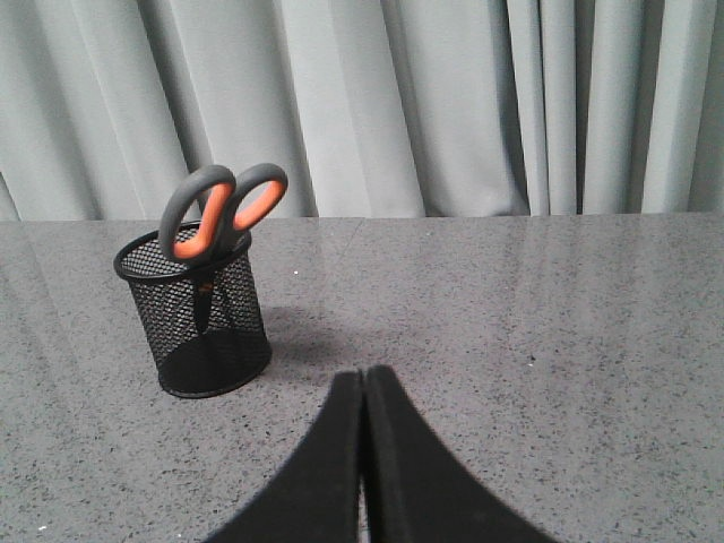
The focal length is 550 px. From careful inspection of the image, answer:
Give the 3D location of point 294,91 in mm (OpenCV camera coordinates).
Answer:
(-84, -197, 648)

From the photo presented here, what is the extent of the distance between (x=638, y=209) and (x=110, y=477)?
566 mm

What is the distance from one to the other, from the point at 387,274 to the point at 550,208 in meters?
0.230

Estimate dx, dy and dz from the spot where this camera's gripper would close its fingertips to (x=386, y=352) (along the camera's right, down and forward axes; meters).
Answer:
(0.014, 0.036, 0.287)

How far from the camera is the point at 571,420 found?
32.3cm

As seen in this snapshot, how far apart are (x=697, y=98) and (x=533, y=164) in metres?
0.162

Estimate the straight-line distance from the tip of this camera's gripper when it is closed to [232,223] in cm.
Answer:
23.2

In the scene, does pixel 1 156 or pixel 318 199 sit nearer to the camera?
pixel 318 199

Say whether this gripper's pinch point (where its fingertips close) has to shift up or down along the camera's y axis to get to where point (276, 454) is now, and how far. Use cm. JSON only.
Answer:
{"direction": "down", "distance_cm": 8.2}

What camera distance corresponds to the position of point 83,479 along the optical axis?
1.064 feet

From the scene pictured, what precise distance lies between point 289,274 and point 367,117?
7.64 inches

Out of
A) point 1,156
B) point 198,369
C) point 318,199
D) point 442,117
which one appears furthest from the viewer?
point 1,156

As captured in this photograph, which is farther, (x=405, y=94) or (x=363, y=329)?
(x=405, y=94)

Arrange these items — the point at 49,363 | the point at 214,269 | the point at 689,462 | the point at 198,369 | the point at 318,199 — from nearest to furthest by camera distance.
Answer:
1. the point at 689,462
2. the point at 214,269
3. the point at 198,369
4. the point at 49,363
5. the point at 318,199

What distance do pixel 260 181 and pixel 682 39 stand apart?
1.418 feet

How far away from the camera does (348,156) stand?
2.048 ft

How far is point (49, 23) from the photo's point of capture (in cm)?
67.3

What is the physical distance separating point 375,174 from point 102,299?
0.308 meters

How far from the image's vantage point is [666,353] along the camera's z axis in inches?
14.48

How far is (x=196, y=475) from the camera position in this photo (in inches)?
12.50

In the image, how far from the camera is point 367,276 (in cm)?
51.2

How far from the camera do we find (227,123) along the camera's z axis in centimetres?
64.3

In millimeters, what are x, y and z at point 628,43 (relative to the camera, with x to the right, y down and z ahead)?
(252, -208, 537)

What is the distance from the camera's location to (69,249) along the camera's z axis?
65.3 cm

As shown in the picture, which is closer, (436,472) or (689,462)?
(436,472)

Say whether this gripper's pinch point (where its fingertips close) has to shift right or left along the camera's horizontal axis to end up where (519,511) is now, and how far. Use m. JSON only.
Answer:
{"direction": "right", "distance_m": 0.074}

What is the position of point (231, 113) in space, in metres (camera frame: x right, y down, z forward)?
(-0.155, -0.167, 0.638)
